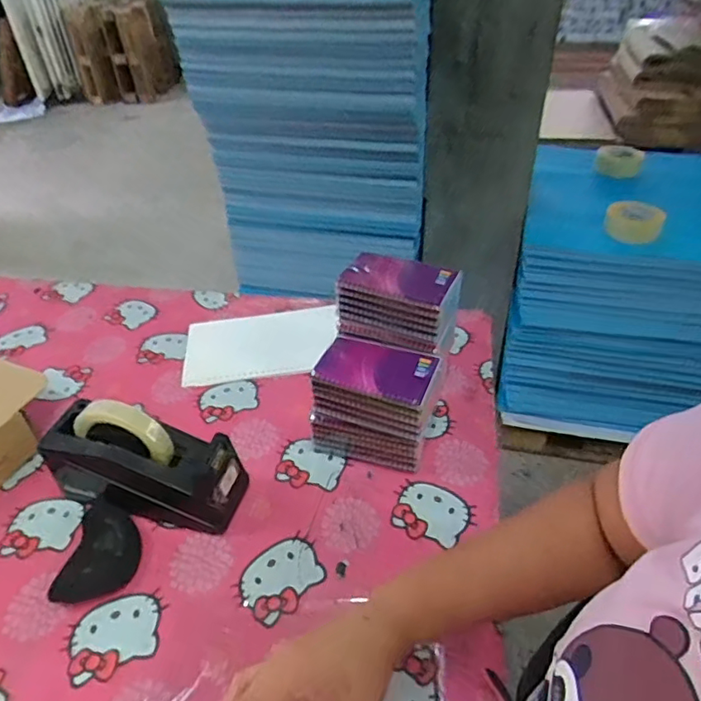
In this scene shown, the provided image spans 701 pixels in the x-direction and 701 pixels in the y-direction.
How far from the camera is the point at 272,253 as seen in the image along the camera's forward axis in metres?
1.690

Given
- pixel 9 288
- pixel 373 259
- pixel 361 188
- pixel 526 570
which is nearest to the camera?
pixel 526 570

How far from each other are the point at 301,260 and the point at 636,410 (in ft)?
3.469

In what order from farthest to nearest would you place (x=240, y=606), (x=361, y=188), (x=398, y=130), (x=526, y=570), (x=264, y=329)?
(x=361, y=188) > (x=398, y=130) > (x=264, y=329) > (x=240, y=606) > (x=526, y=570)

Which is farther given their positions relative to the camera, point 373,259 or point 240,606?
point 373,259

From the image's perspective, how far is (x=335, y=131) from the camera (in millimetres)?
1373

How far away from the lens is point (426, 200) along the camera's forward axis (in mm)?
1533

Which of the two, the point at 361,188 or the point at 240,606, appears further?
the point at 361,188

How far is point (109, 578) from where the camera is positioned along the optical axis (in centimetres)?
55.1

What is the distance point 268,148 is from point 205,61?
245 mm

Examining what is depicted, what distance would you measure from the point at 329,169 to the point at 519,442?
96.9 centimetres

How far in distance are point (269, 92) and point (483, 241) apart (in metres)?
0.670

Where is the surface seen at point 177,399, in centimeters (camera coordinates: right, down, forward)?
(-23.7, 6.7, 76.1)

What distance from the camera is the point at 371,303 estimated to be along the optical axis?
660 mm

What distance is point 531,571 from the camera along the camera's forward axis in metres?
0.403

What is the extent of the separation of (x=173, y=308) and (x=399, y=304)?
463 mm

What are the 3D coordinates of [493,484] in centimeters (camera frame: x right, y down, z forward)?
(16.1, 15.1, 63.0)

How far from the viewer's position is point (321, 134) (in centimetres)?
138.7

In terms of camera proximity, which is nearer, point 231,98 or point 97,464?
point 97,464

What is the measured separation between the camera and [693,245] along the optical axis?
1349mm

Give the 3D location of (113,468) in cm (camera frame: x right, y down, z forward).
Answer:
(-24.6, 12.2, 57.7)

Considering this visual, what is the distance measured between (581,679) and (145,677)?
386 millimetres

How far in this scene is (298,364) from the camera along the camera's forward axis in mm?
804
